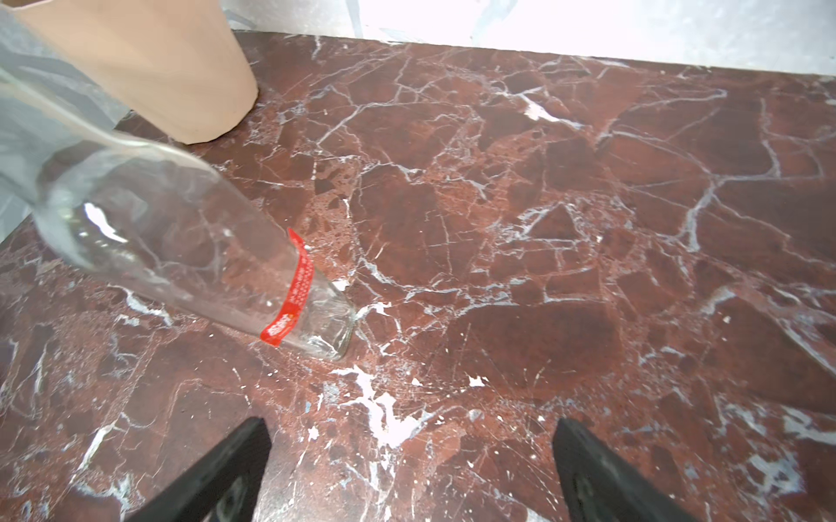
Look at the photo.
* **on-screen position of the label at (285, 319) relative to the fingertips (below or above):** above
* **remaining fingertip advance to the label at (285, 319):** 8.5 centimetres
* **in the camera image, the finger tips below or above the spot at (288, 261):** below
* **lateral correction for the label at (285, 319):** 7.7 centimetres left
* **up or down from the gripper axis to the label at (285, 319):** down
